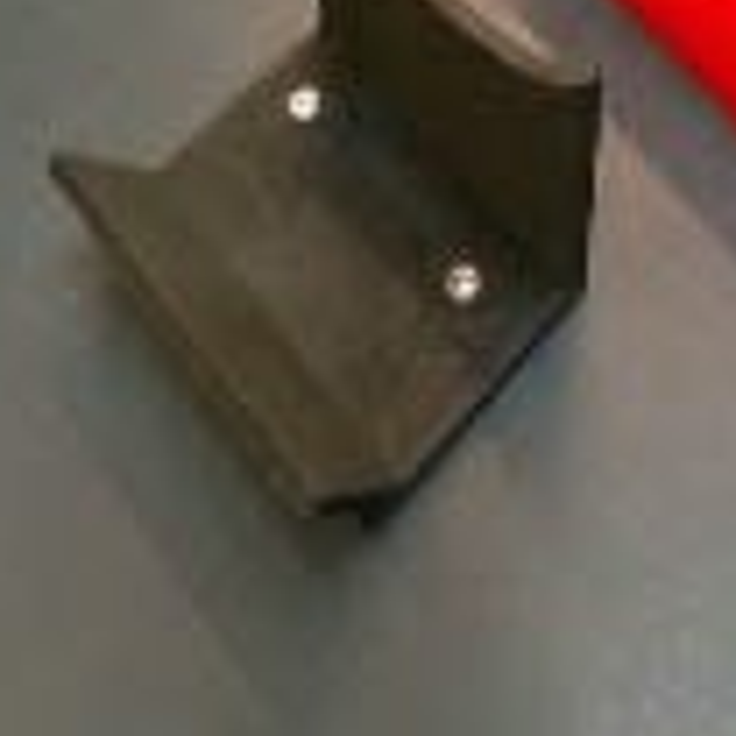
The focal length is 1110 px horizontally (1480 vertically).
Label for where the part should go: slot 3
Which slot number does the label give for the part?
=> The label gives slot 3.
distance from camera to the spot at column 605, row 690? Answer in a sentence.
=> The spot at column 605, row 690 sits about 29 cm away.
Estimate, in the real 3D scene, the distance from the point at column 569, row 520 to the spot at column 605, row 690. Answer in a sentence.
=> It comes to 4 cm.
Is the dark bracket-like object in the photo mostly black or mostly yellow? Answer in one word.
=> Black
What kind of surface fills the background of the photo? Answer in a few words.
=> A plain, smooth grey surface.
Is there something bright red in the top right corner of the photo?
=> Yes, there is something bright red in the top right corner.
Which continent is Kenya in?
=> Kenya is in Africa.
